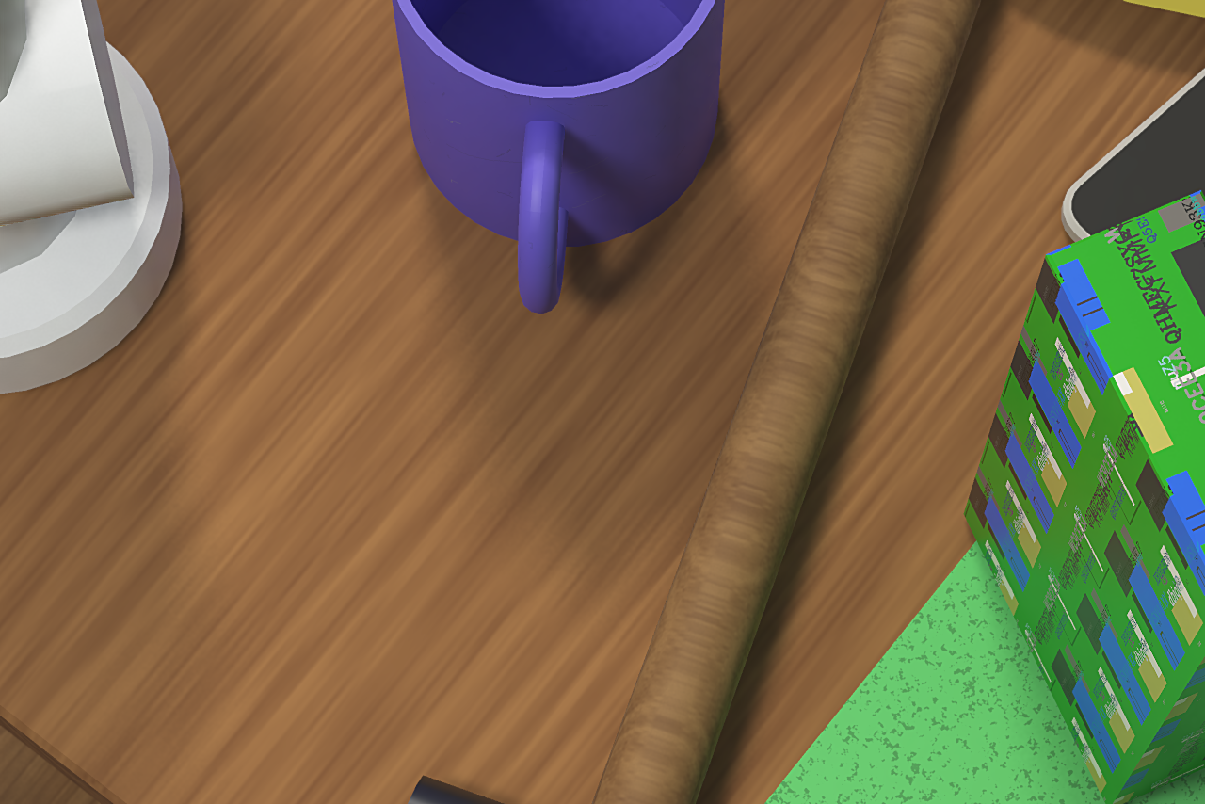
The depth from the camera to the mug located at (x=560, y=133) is 869 mm.
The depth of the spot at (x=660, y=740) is 879 mm.
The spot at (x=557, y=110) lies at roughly 863 mm from the camera.
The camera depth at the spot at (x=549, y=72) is 963 mm.
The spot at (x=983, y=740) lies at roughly 904 mm from the camera.
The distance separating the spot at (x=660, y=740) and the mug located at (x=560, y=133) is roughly 155 mm.
